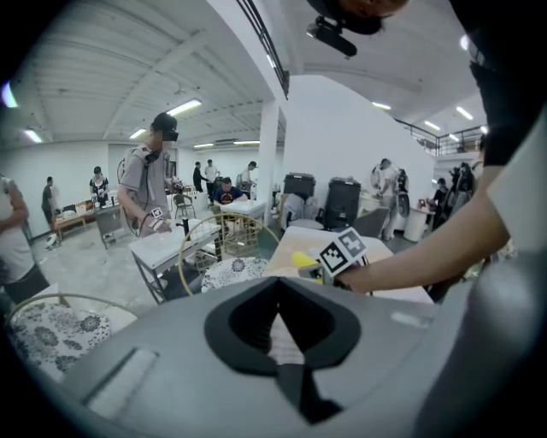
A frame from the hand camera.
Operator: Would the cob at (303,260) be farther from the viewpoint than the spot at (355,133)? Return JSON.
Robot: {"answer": false}
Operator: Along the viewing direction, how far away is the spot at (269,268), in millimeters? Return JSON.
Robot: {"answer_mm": 445}
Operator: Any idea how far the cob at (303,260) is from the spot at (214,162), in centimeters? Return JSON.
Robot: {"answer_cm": 576.7}
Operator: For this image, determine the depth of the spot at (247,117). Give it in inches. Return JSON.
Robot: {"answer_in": 117.2}
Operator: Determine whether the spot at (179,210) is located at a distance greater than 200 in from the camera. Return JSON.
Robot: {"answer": false}
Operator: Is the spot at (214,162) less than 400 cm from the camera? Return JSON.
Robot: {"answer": false}
